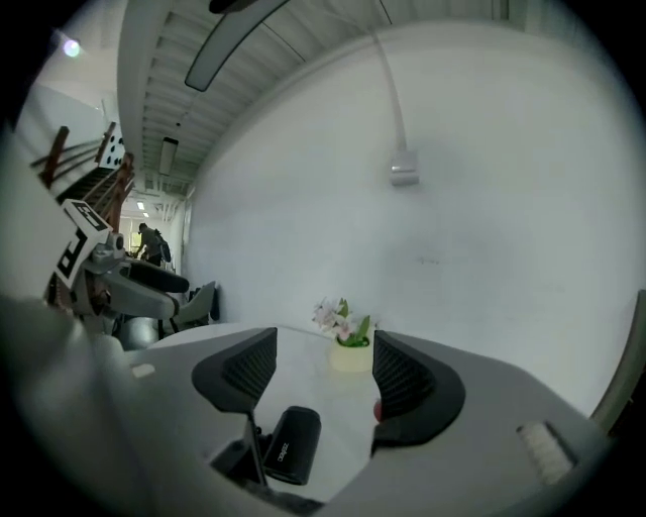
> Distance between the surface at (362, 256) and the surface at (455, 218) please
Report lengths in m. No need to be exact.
~0.29 m
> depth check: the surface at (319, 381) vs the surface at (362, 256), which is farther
The surface at (362, 256)
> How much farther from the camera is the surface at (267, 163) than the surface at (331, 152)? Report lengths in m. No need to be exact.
~0.24 m
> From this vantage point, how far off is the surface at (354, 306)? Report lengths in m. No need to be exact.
~0.48 m
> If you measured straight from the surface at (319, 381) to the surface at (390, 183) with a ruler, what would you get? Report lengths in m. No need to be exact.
~0.59 m
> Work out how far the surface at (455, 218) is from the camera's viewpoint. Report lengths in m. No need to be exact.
~0.32 m
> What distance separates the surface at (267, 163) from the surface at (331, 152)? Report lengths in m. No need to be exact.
~0.44 m
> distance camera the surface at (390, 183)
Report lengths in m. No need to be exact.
~0.42 m
